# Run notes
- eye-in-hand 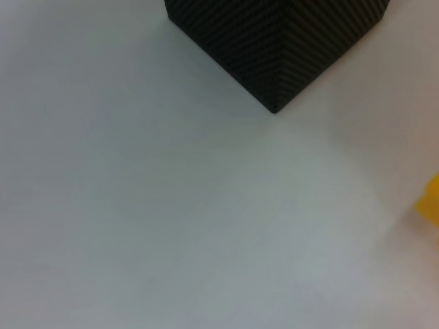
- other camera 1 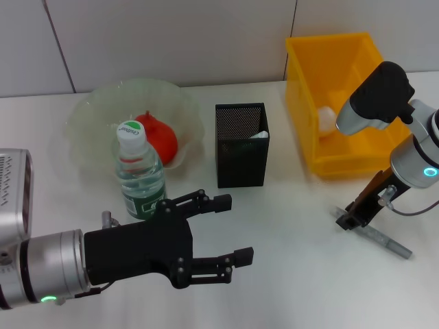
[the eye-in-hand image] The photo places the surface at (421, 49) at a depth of twenty-three centimetres.
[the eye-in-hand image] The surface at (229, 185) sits twenty-two centimetres from the camera.
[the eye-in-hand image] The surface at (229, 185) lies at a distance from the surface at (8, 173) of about ten centimetres.
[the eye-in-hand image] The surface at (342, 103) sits twenty-three centimetres from the camera.
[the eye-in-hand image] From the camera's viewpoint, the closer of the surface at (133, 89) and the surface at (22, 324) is the surface at (22, 324).
